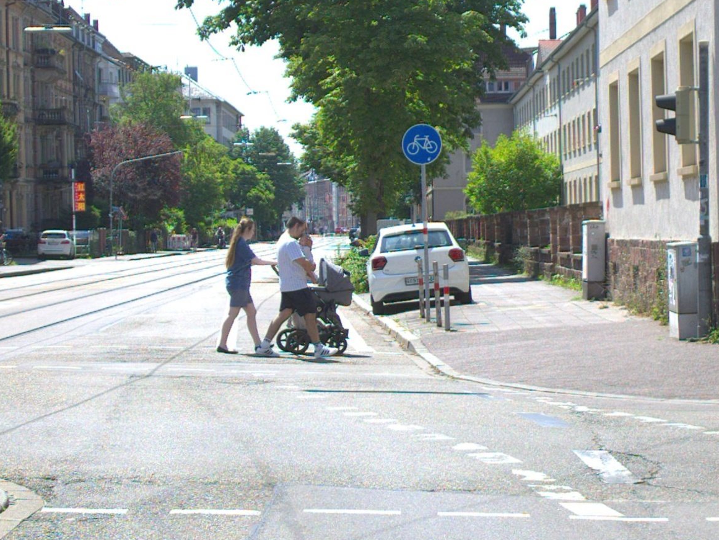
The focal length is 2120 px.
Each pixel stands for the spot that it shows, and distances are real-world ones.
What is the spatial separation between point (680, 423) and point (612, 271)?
726 inches

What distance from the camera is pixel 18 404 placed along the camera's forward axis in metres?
17.8

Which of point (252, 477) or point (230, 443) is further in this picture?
point (230, 443)

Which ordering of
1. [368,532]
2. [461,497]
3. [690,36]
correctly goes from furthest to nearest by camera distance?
[690,36], [461,497], [368,532]

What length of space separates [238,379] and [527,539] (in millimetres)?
10970

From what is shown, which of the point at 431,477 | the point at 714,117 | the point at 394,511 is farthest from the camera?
the point at 714,117

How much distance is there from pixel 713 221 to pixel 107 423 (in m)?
10.9

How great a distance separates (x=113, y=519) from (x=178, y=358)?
13057 mm

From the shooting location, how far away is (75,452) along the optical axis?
552 inches

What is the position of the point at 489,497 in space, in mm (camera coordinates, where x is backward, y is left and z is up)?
(-12100, -743, -1287)

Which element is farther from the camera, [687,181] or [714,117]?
[687,181]

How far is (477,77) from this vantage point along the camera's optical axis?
194ft

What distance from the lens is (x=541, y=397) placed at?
762 inches

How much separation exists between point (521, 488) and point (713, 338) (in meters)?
11.7

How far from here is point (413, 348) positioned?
89.7 feet

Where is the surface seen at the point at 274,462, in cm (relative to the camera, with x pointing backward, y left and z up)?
(-1342, 54, -121)

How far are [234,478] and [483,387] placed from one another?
812 cm

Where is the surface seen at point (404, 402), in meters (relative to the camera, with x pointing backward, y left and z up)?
(-18.14, -0.39, -1.13)

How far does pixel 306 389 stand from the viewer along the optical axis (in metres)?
19.9

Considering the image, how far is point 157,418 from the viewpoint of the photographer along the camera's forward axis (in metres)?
16.8

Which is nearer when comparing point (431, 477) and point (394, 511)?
point (394, 511)

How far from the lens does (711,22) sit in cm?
2455

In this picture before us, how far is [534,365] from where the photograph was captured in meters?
23.1
